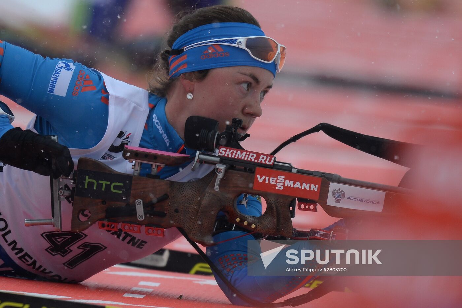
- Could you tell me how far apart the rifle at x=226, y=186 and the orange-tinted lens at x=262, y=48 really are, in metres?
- About 0.31 metres.
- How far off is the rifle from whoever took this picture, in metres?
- About 1.26 metres.
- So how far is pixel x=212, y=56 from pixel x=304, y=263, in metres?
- About 0.44 metres.
